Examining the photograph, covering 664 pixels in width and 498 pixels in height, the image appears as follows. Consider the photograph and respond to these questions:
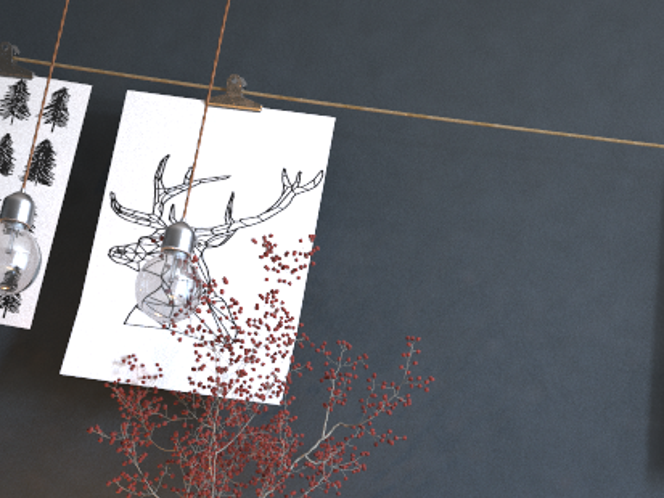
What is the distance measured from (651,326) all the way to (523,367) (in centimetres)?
29

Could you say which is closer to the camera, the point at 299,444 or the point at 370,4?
the point at 299,444

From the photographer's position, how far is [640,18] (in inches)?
126

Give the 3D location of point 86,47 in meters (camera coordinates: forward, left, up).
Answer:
(3.36, 0.54, 0.45)

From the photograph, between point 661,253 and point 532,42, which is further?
point 532,42

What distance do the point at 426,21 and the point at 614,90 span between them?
454 mm

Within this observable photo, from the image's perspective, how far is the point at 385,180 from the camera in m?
3.15

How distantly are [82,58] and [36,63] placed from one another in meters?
0.14

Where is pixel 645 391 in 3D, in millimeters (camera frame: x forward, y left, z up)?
(2914, -651, -294)

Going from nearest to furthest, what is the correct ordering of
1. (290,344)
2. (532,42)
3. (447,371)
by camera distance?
1. (290,344)
2. (447,371)
3. (532,42)

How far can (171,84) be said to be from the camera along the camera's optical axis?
10.8ft

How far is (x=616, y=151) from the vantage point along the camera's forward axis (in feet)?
10.2

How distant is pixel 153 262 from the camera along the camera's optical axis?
95.6 inches

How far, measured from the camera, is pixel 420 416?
2964 mm

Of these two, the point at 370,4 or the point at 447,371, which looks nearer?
the point at 447,371

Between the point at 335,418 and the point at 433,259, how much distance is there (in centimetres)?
40

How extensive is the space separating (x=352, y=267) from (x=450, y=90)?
0.46 m

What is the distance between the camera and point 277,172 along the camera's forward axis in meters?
3.09

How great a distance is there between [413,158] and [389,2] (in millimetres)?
383

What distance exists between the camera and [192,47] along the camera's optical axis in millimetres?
3321

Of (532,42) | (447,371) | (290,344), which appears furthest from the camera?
(532,42)

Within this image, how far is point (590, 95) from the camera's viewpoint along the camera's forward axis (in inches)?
124

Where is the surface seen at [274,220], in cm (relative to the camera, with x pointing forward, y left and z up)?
(305, 12, 6)
